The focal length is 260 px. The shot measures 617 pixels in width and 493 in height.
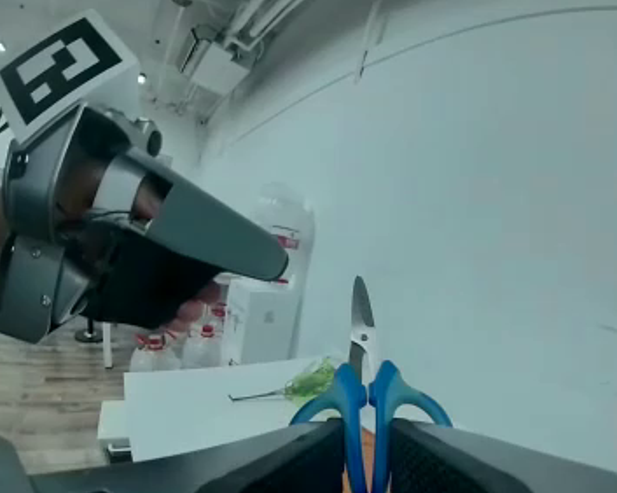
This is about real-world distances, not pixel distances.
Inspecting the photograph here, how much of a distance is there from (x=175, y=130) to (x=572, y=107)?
5030 mm

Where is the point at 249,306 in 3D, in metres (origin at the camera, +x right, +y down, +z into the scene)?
(-0.283, 0.275, 1.225)

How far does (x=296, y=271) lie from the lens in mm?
1374

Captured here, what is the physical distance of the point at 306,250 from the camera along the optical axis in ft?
4.520

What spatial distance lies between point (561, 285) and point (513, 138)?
0.472 m

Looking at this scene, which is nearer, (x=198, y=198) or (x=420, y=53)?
(x=198, y=198)

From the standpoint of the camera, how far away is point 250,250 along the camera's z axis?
0.493 feet

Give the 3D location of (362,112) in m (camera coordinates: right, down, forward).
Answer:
(0.245, -0.672, 1.257)

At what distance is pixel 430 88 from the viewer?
94.9 centimetres

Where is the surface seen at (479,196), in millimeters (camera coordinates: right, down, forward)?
(516, -171, 708)

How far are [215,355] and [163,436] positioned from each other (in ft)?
3.824

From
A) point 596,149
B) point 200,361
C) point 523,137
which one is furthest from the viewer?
point 200,361

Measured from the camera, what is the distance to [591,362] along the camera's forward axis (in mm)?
356

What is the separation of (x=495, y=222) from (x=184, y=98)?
14.932 feet

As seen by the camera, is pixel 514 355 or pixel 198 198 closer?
pixel 198 198

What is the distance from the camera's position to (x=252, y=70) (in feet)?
10.704

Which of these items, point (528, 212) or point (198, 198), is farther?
point (528, 212)

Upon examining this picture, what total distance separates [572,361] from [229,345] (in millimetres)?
1424

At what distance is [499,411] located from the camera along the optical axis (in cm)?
50.5

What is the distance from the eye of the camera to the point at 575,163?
0.484m

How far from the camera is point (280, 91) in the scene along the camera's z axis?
2.216 m

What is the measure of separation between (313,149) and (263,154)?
0.763 meters

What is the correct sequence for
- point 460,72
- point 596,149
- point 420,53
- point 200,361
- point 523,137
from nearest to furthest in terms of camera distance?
point 596,149 → point 523,137 → point 460,72 → point 420,53 → point 200,361
